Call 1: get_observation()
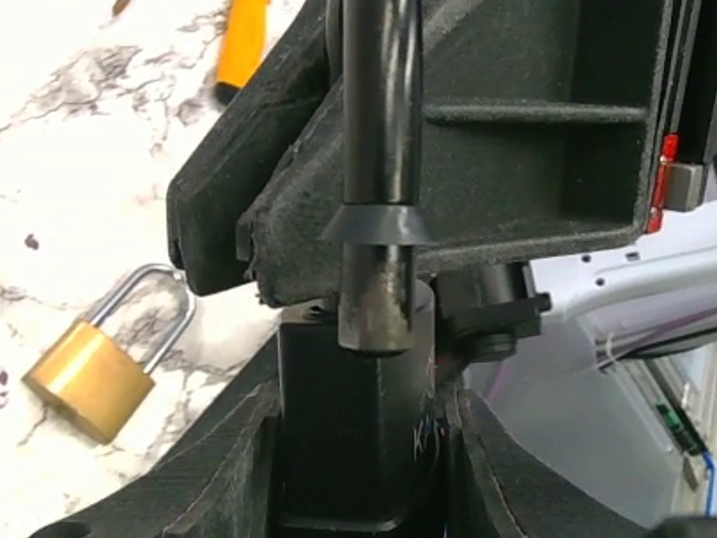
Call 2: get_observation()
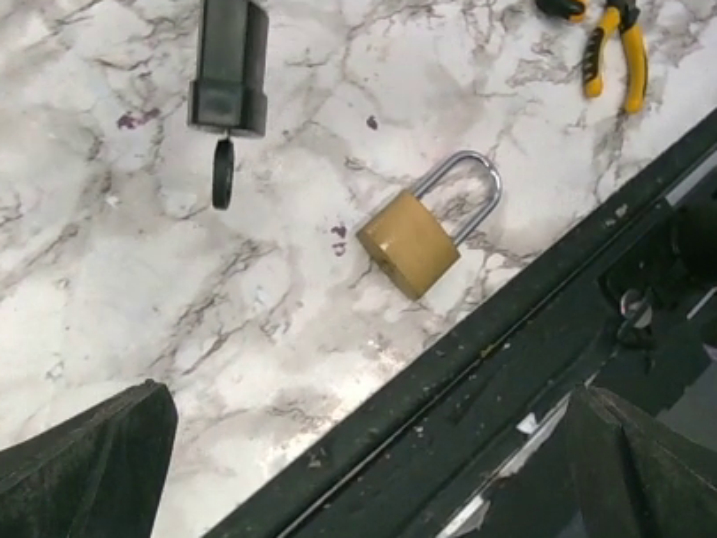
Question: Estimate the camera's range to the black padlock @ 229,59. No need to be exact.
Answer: 26 centimeters

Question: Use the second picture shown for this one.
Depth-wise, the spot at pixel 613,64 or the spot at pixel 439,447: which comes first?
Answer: the spot at pixel 439,447

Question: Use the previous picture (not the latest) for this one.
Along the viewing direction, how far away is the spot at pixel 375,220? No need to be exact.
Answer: 9 centimeters

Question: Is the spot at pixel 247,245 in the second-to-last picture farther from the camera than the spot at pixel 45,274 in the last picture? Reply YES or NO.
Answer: NO

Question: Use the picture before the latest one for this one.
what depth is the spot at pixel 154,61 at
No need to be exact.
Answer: 50 centimeters

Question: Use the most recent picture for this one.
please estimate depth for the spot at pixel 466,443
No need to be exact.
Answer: 44 centimeters

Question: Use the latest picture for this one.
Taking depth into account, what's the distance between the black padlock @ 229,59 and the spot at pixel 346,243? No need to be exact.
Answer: 19 centimeters

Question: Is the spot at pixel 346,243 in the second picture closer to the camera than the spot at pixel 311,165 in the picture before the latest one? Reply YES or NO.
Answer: NO

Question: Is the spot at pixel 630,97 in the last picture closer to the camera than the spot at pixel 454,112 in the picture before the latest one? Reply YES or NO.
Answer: NO

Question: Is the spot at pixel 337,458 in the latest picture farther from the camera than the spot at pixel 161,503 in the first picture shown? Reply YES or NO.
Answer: YES

